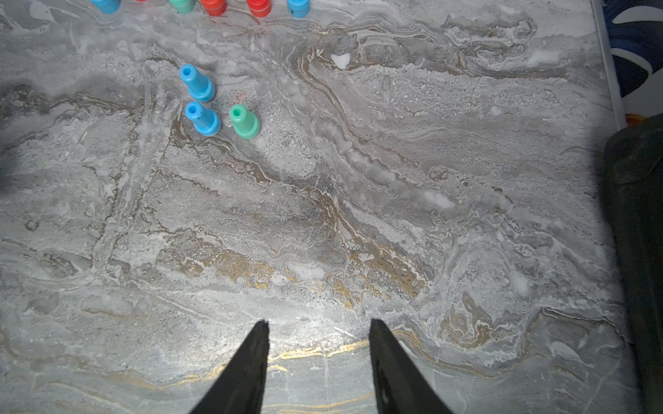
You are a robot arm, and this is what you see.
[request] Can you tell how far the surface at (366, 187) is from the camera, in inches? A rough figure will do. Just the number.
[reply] 10
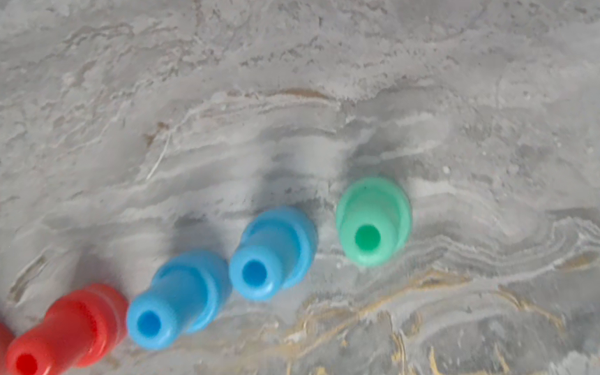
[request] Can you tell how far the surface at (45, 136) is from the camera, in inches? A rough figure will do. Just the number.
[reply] 8
